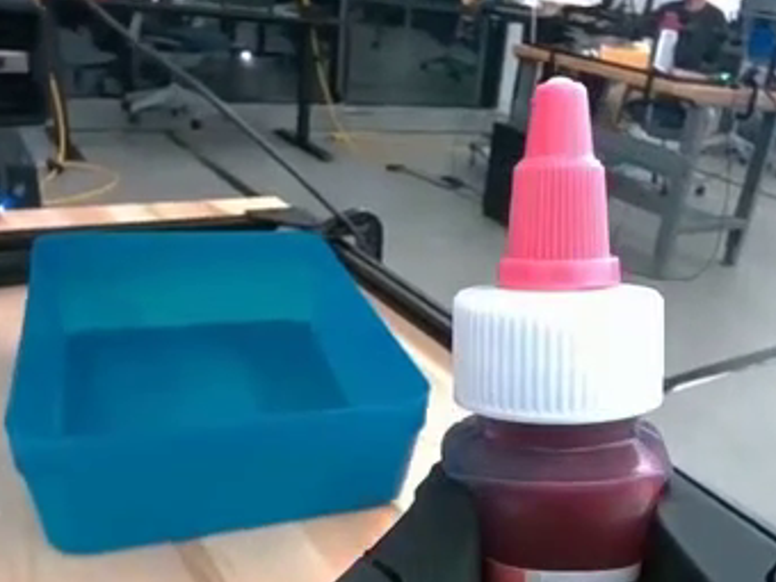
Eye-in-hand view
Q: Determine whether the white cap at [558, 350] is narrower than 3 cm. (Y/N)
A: Y
